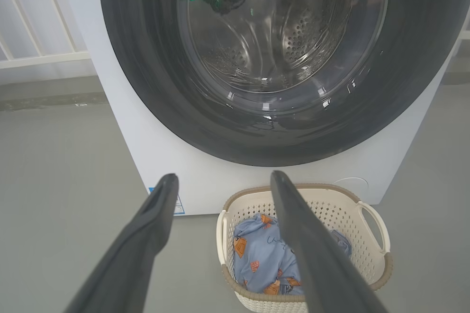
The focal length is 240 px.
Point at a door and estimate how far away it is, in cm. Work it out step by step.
Pixel: (151, 91)
Edge pixels: (122, 69), (440, 69)
Span in pixels = 440 - 122 = 318 px
True span ≈ 45.3 cm
Distance = focal length · true span / span in pixels = 240 · 45.3 / 318 = 34.2 cm
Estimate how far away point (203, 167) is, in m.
0.489
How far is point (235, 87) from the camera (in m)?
0.414
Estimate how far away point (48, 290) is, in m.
0.479
